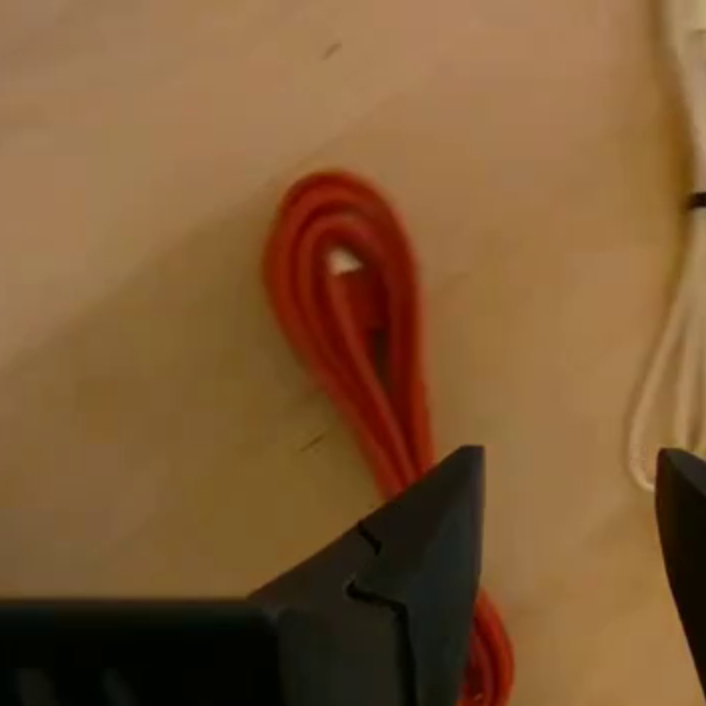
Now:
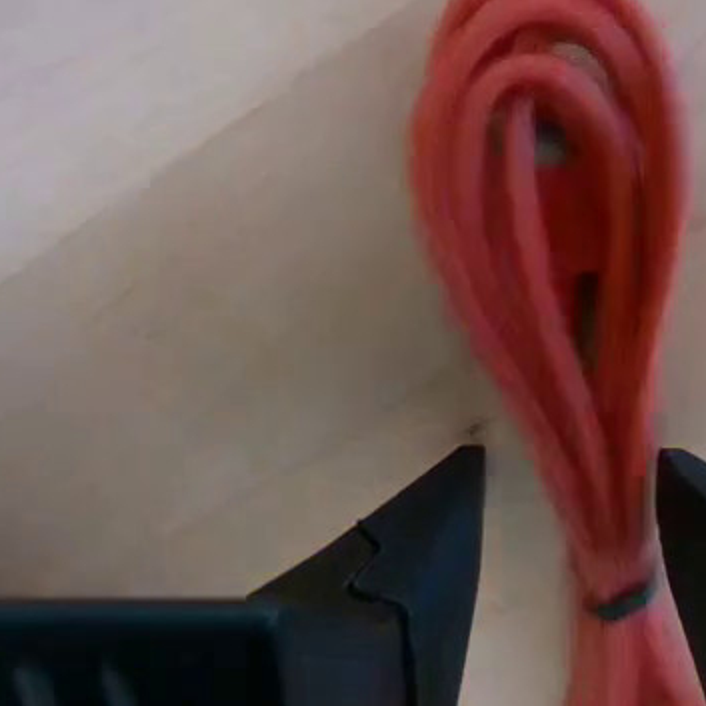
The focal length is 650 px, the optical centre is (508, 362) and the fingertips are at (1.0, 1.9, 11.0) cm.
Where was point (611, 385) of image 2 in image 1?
[399, 391]
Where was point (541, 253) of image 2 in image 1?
[342, 318]
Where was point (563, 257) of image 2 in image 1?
[355, 321]
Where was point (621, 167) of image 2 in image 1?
[381, 268]
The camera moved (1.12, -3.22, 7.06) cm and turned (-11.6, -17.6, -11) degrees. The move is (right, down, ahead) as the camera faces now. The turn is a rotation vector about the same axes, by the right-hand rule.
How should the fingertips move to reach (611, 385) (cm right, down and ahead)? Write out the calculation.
Same point in image 1: (399, 391)
Lens distortion: small
Without the rotation = (399, 391) rotated by (11.6, 17.6, 11) degrees = (609, 256)
Parallax in y = 256 - 385 = -129 px
Pixels from centre = 256 - 362 = -106 px
Depth = (focal length × move down - pixels from centre × move ahead) / parallax = (650 × (-3.22) - (-106) × 7.06) / (-129) = (-2093 - (-748.36)) / (-129) = -1344.64 / (-129) = 10.4 cm
Right of the camera = (x - centre x) × depth / focal length = (611 - 508) × 10.4 / 650 = 1.6 cm
Down from the camera = (y - centre y) × depth / focal length = (385 - 362) × 10.4 / 650 = 0.4 cm
From the fingertips = (right, down, depth) - fingertips = (1.6, 0.4, 10.4) - (1.0, 1.9, 11.0) = (0.6, -1.5, -0.6) cm
Would the fingertips close on that exact spot? maybe
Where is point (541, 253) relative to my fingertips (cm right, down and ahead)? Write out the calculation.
Same point in image 1: (342, 318)
Lens distortion: small
Without the rotation = (342, 318) rotated by (11.6, 17.6, 11) degrees = (567, 173)
Parallax in y = 173 - 253 = -80 px
Pixels from centre = 173 - 362 = -189 px
Depth = (focal length × move down - pixels from centre × move ahead) / parallax = (650 × (-3.22) - (-189) × 7.06) / (-80) = (-2093 - (-1334.34)) / (-80) = -758.66 / (-80) = 9.5 cm
Right of the camera = (x - centre x) × depth / focal length = (541 - 508) × 9.5 / 650 = 0.5 cm
Down from the camera = (y - centre y) × depth / focal length = (253 - 362) × 9.5 / 650 = -1.6 cm
From the fingertips = (right, down, depth) - fingertips = (0.5, -1.6, 9.5) - (1.0, 1.9, 11.0) = (-0.5, -3.5, -1.5) cm
Would the fingertips close on that exact spot? no
